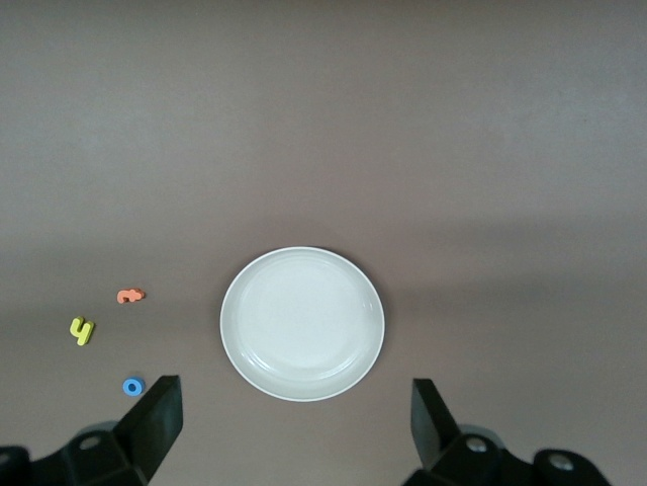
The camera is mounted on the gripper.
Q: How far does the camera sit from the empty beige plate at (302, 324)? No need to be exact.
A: Close to 0.49 meters.
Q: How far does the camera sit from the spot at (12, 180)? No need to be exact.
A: Close to 0.47 meters.
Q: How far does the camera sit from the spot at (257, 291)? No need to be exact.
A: Close to 0.48 meters.
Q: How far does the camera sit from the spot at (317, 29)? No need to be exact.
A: Close to 0.43 meters.
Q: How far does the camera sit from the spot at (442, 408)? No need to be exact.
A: Close to 0.12 meters.
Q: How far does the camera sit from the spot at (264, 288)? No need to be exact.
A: Close to 0.48 meters.
